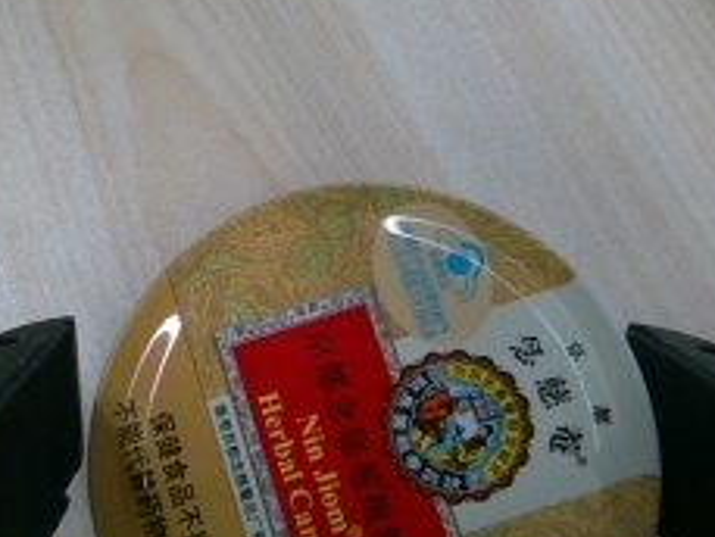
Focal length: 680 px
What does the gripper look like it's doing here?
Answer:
It seems to be lining up to grasp a round tin.
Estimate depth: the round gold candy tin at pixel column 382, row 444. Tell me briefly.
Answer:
3.3 inches or so.
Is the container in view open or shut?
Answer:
shut
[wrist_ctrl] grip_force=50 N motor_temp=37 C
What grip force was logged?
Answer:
The logged grip force was 50 N.
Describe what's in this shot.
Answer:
A round, mostly gold Nin Jiom tin with a red label sits on a pale wood-grain surface, with dark gripper fingers at the left and right edges.
